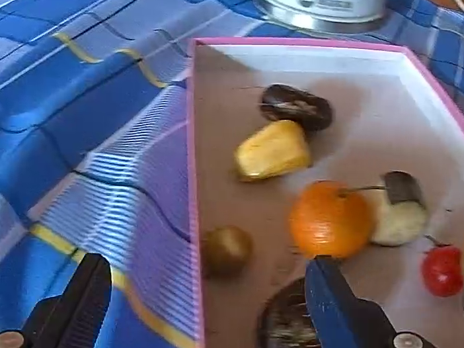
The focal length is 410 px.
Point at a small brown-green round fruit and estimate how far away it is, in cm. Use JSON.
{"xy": [226, 247], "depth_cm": 17.8}
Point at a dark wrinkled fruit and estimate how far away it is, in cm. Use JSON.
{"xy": [281, 100], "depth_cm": 24.3}
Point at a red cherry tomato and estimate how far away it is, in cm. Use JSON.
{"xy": [442, 264], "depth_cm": 16.9}
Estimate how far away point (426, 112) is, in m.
0.29
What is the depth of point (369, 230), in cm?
18.7
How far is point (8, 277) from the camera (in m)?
0.19
